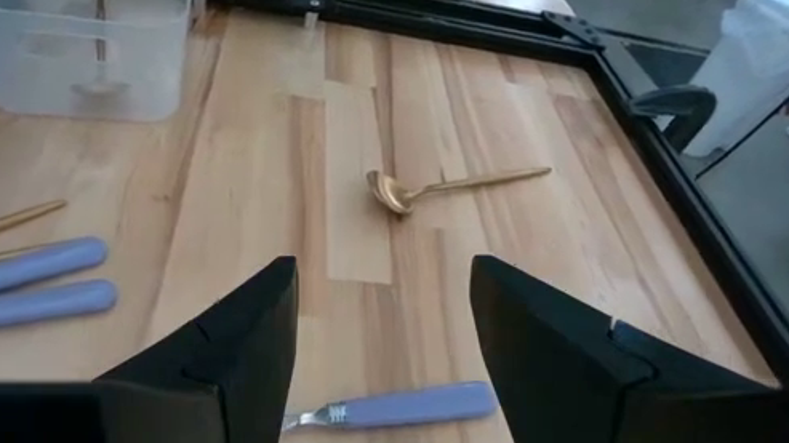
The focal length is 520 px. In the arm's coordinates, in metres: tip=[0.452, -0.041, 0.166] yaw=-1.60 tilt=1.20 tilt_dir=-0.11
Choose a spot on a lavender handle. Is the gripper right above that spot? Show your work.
Lavender handle: pixel (85, 296)
Where the gripper would land: below the image
Error right in the image ≈ -0.112 m
Error up in the image ≈ 0.087 m
Image right, in the arm's axes = (cos(yaw), sin(yaw)) = (cos(-1.60), sin(-1.60)) = (-0.029, -1.000)
Image up, in the arm's axes = (-sin(yaw), cos(yaw)) = (1.000, -0.029)
Move = error right · image right + error up · image up = -0.112 · (-0.029, -1.000) + 0.087 · (1.000, -0.029) = (0.090, 0.109) m
Target = tip + move = (0.452, -0.041) + (0.090, 0.109) = (0.542, 0.068) m
Distance to move = √(0.090² + 0.109²) = 0.141 m
Lined up (within 0.02 m)? 0.141 ≥ 0.02, so no
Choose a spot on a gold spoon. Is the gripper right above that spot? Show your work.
Gold spoon: pixel (396, 197)
Where the gripper would land: below the image
Error right in the image ≈ 0.058 m
Error up in the image ≈ 0.188 m
Image right, in the arm's axes = (cos(yaw), sin(yaw)) = (cos(-1.60), sin(-1.60)) = (-0.029, -1.000)
Image up, in the arm's axes = (-sin(yaw), cos(yaw)) = (1.000, -0.029)
Move = error right · image right + error up · image up = 0.058 · (-0.029, -1.000) + 0.188 · (1.000, -0.029) = (0.186, -0.063) m
Target = tip + move = (0.452, -0.041) + (0.186, -0.063) = (0.638, -0.104) m
Distance to move = √(0.186² + (-0.063)²) = 0.196 m
Lined up (within 0.02 m)? 0.196 ≥ 0.02, so no
